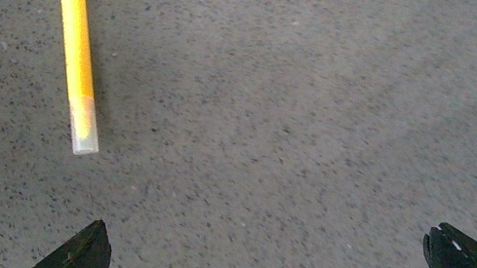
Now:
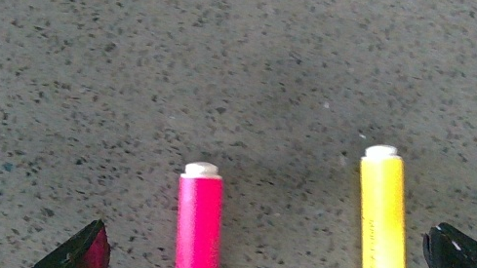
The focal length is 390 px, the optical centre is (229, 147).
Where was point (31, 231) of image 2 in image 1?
out of view
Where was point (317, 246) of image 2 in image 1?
[38, 28]
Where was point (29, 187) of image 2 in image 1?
out of view
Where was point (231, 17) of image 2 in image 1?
out of view
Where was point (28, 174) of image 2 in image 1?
out of view
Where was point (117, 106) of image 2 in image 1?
out of view
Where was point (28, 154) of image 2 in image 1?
out of view
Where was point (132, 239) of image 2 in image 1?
out of view
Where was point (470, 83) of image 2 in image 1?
out of view
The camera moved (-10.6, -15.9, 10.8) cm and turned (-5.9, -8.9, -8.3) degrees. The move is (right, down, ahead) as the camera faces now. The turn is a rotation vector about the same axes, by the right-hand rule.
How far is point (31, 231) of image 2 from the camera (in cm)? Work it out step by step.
Match in image 1: out of view, so can't triangulate
Depth ~ 14.8 cm
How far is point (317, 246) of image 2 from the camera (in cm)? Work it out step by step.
Match in image 1: (38, 28)
Lens distortion: small
With the camera's turn undone = (38, 28) rotated by (5.9, 8.9, 8.3) degrees = (123, -31)
Parallax in y = -31 - 246 = -277 px
Pixels from centre = -31 - 147 = -178 px
Depth = (focal length * move down - pixels from centre * move ahead) / parallax = (390 * (-15.9) - (-178) * 10.8) / (-277) = (-6201 - (-1922.4)) / (-277) = -4278.6 / (-277) = 15.4 cm
